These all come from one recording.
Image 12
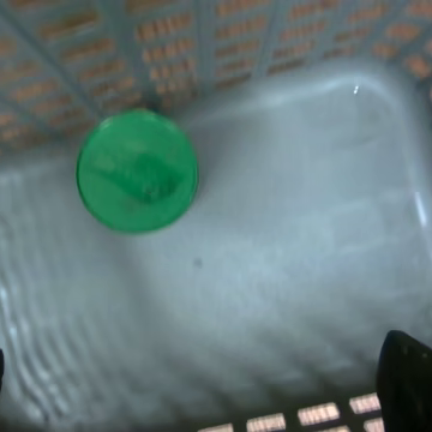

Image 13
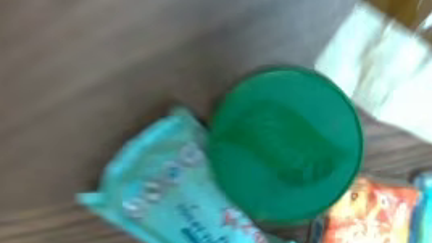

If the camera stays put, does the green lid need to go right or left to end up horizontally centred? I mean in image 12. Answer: right
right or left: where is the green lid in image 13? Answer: right
